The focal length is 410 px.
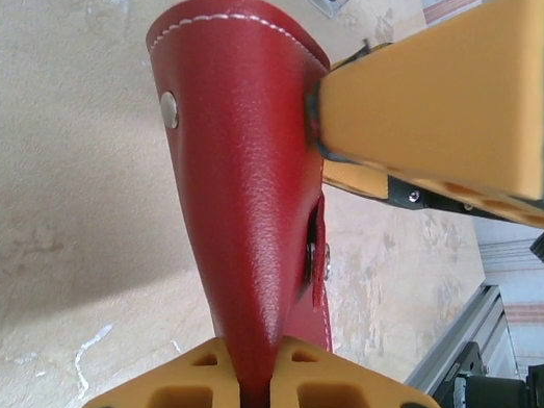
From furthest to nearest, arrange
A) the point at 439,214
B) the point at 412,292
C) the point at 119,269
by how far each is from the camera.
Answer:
1. the point at 439,214
2. the point at 412,292
3. the point at 119,269

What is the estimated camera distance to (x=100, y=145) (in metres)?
0.178

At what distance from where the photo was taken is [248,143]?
2.66 inches

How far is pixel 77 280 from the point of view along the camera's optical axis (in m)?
0.160

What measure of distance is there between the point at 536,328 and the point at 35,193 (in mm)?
761

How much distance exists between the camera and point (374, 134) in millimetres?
75

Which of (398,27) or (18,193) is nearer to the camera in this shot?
(18,193)

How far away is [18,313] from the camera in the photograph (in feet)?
0.461

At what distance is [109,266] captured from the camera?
17.1cm

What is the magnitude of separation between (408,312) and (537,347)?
0.423 metres

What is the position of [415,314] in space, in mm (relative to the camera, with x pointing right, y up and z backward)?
(144, -111, -413)

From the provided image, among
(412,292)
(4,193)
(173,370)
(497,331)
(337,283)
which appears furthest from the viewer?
(497,331)

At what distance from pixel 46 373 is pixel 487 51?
16.6 cm

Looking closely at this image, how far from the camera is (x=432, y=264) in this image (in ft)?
1.551

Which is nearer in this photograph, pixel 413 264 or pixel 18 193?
pixel 18 193

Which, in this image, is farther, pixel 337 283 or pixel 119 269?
pixel 337 283

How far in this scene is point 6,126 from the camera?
14.9cm

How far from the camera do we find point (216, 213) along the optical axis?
68 mm

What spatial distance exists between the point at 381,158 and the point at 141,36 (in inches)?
7.02

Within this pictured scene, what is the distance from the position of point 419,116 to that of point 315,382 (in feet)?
0.160

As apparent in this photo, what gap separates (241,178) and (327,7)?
35.9 cm

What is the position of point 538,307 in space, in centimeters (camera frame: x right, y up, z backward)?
(42.5, -16.6, -66.5)

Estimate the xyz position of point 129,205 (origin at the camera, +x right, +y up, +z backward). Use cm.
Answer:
(-6.6, -0.1, -18.5)
